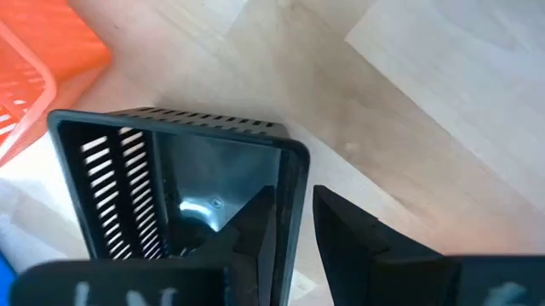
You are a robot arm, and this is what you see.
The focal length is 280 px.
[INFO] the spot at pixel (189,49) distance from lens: 15.0 cm.
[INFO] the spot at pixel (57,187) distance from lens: 22.0 cm.
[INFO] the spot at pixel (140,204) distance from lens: 17.4 cm.
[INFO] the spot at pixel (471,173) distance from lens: 14.9 cm.
